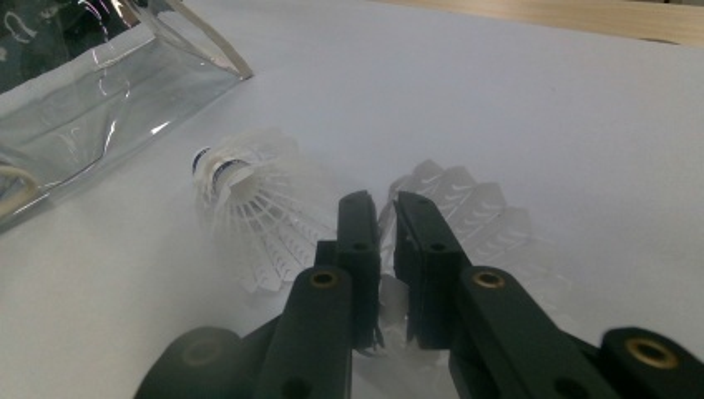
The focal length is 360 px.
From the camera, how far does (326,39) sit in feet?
1.107

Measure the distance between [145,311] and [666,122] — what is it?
0.948 ft

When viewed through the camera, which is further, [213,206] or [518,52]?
[518,52]

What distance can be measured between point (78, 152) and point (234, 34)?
19.7cm

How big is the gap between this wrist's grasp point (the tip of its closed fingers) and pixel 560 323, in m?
0.083

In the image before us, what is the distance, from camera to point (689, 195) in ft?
0.527

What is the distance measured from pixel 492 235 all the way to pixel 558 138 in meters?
0.078

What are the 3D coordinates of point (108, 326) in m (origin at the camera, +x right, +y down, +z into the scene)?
(-0.122, 0.064, 0.180)

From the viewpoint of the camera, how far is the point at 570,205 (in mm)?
170

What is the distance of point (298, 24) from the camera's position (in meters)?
0.374

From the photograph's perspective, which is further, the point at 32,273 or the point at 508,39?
the point at 508,39

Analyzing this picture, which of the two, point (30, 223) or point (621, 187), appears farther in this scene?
point (30, 223)

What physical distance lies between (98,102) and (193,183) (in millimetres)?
198

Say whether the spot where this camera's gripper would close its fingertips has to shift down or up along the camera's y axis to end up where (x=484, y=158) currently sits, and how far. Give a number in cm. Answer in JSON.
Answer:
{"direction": "up", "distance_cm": 2.9}

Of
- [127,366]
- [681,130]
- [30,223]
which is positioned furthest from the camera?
[30,223]

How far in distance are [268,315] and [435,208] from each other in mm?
102

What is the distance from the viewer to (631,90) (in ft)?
0.691

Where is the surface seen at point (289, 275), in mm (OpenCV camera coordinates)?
(-30, 37, 176)

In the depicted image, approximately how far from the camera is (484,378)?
0.063m

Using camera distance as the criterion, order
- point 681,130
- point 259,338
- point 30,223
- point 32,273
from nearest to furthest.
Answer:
point 259,338, point 681,130, point 32,273, point 30,223

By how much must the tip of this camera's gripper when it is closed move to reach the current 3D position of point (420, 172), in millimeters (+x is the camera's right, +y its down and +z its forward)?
(30, -21, 87)

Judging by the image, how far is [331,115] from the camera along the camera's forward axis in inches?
10.13

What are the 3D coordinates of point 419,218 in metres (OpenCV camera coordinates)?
(0.018, 0.005, 0.094)

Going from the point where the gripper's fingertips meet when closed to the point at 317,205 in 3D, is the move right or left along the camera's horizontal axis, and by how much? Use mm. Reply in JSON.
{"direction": "left", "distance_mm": 27}

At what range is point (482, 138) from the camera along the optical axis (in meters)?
0.211

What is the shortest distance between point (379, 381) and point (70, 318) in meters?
0.171

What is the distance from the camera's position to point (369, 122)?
9.60 inches
